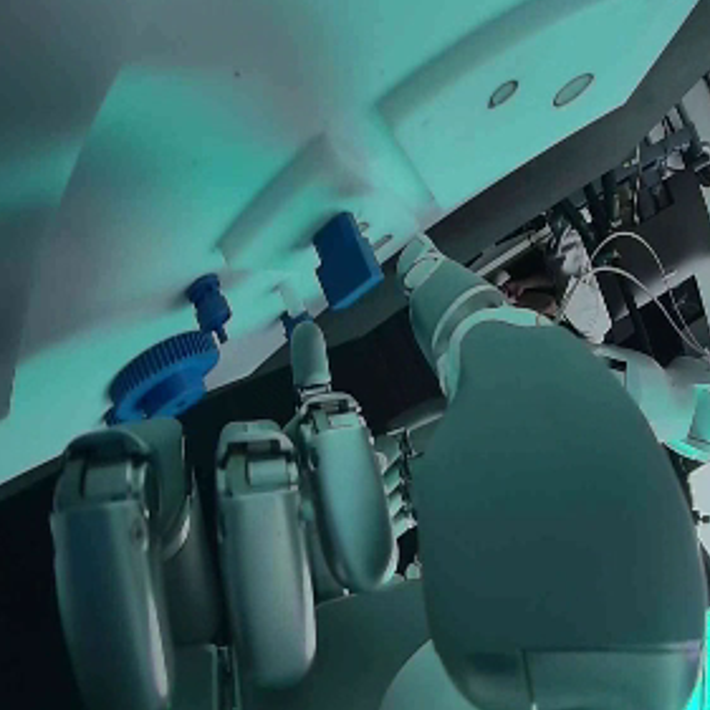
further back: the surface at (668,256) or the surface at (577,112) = surface at (668,256)
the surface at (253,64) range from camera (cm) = 6.3
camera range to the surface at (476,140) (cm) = 13.2
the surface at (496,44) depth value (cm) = 8.1
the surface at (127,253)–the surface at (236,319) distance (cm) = 10.4
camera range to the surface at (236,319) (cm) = 19.1
